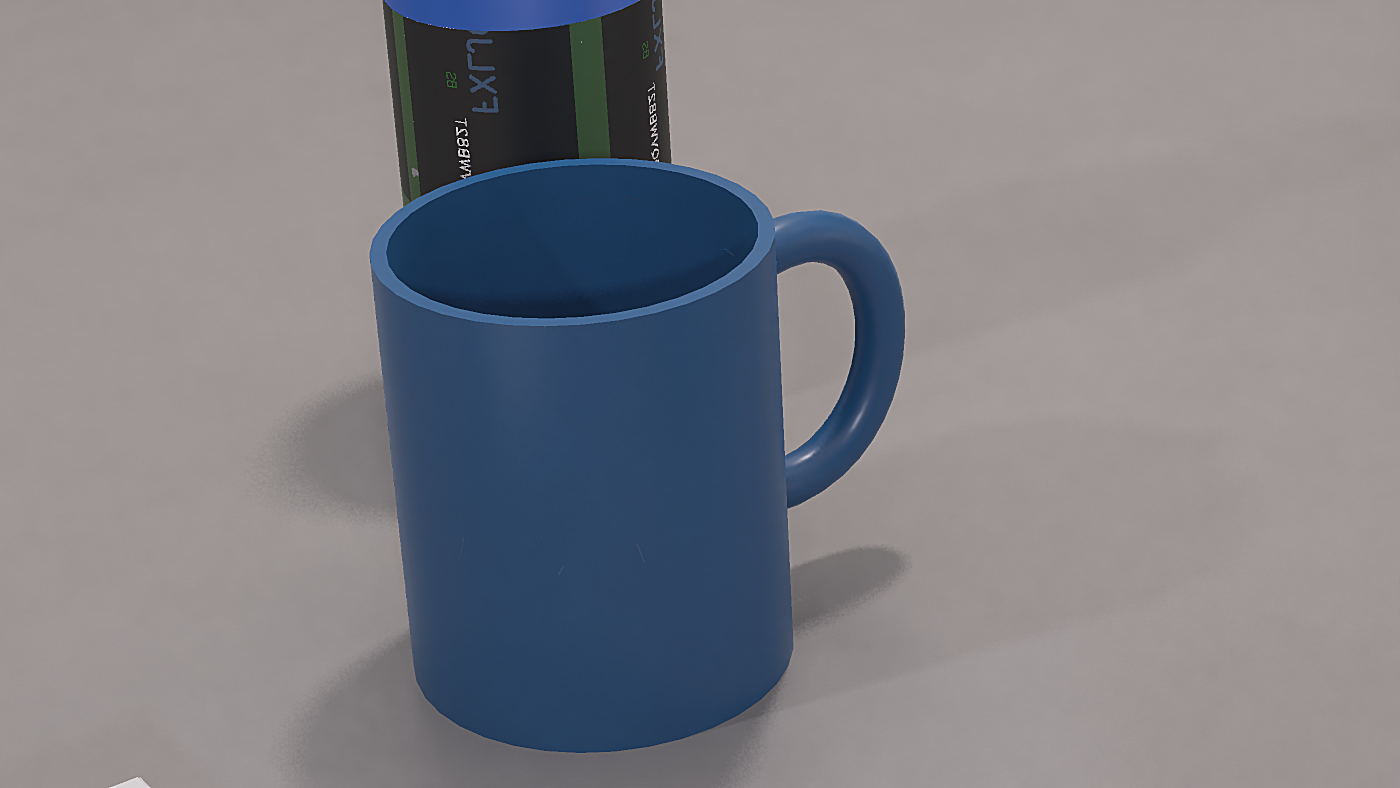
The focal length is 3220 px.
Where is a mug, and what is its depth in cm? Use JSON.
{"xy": [607, 442], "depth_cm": 55.4}
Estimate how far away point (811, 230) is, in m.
0.602
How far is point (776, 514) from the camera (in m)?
0.587
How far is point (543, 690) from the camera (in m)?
0.577
